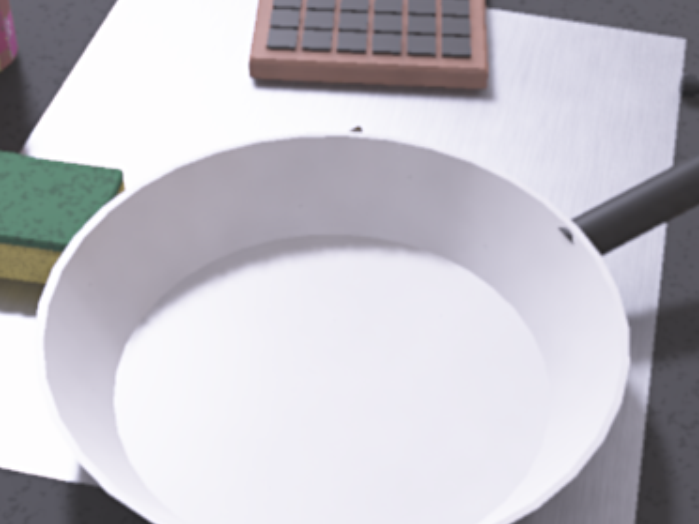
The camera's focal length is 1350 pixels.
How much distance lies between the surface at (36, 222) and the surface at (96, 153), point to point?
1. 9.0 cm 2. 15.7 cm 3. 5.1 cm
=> 1
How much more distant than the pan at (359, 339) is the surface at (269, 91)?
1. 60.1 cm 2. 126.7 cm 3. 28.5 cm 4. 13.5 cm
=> 4
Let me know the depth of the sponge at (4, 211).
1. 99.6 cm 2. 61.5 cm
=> 2
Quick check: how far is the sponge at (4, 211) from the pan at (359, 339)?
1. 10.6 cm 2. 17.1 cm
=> 2
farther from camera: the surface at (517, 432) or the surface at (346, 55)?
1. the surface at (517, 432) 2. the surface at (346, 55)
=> 2
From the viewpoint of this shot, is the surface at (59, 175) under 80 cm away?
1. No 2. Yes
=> 2
